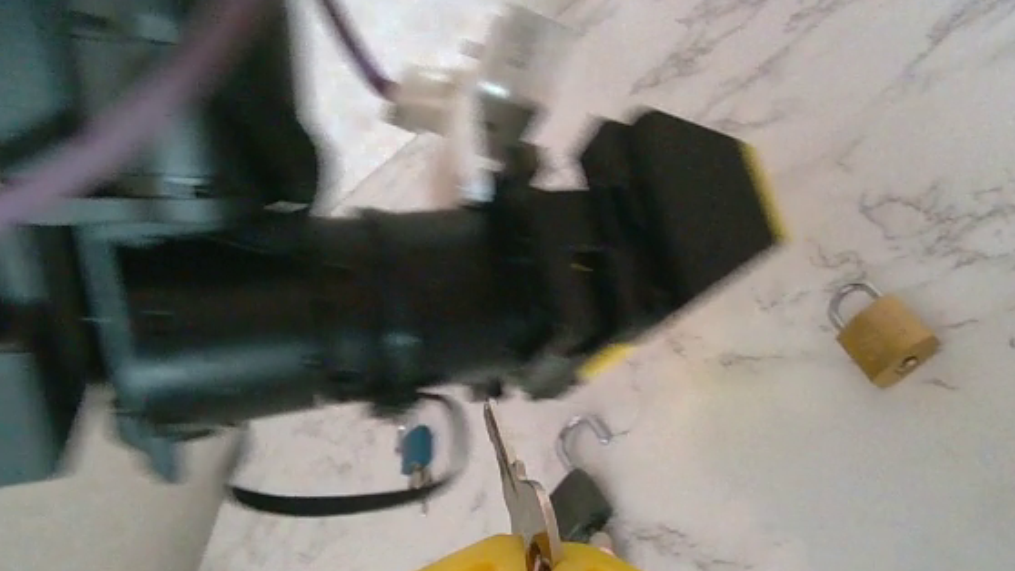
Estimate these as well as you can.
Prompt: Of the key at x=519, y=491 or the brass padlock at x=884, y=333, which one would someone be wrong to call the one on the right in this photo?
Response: the key

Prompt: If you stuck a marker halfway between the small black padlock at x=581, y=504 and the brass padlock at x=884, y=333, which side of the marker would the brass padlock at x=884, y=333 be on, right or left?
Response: right

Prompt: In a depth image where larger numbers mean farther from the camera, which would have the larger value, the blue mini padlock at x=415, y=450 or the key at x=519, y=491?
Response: the blue mini padlock

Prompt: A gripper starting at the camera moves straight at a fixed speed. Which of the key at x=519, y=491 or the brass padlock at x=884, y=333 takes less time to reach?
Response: the key

